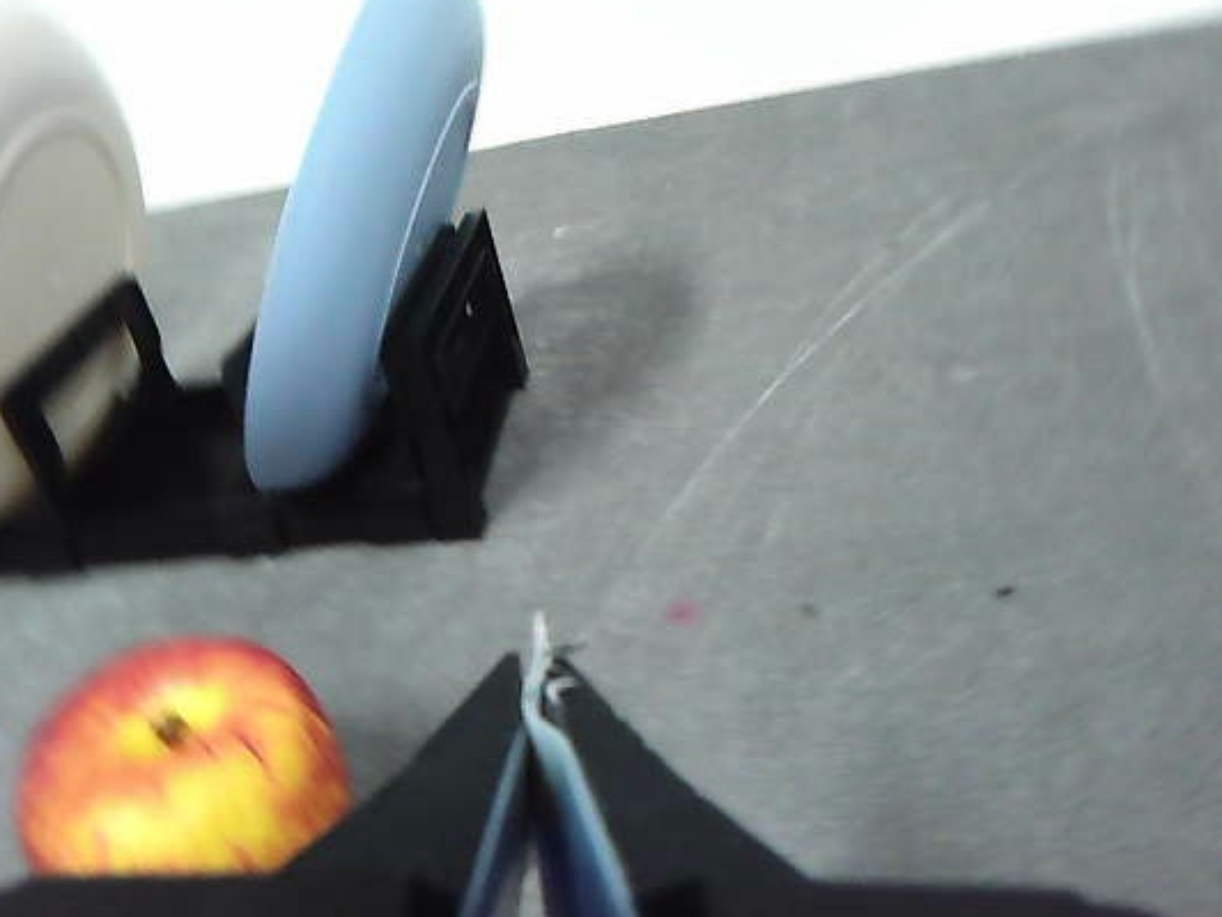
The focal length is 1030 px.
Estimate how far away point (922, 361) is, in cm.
39.5
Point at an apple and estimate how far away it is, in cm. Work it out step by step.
Pixel: (180, 754)
Edge pixels: (27, 759), (342, 753)
Span in the image = √((342 − 27)² + (759 − 753)²) = 315 px
Physical span ≈ 6.9 cm
Distance = focal length × physical span / span in the image = 1030 × 6.9 / 315 = 22.6 cm
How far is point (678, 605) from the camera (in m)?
0.317
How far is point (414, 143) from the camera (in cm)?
29.9
